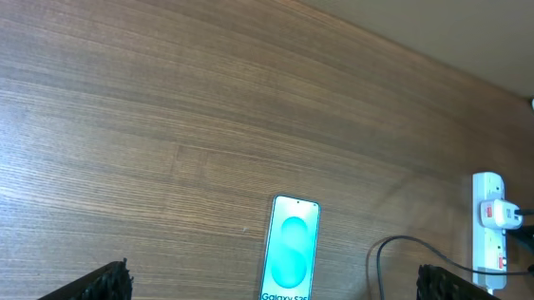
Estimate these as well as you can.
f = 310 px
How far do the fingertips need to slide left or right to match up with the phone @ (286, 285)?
right 0.9 cm
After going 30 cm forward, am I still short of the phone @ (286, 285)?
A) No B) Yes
A
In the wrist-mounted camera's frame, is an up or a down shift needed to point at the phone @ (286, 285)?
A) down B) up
A
